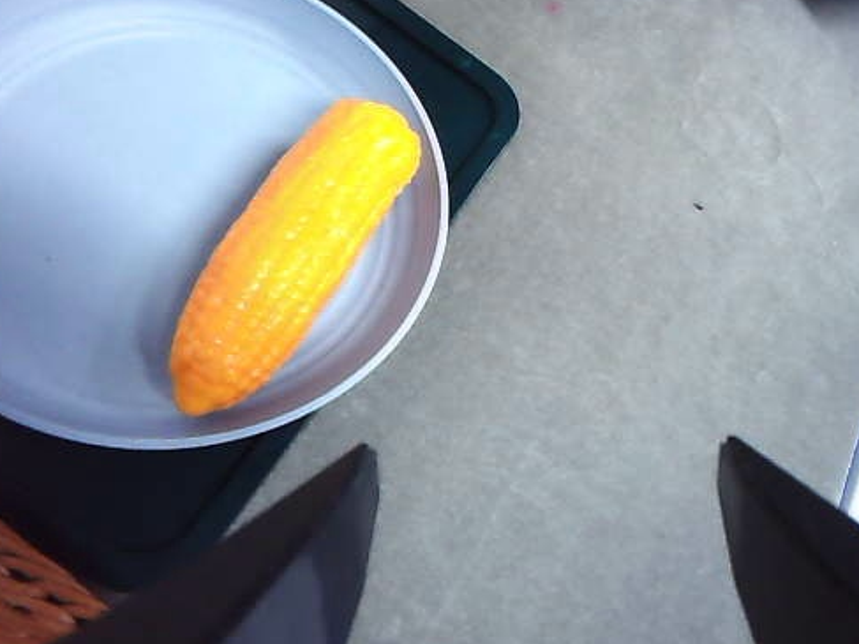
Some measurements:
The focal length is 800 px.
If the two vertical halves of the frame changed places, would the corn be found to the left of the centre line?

No

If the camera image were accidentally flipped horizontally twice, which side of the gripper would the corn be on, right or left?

Left

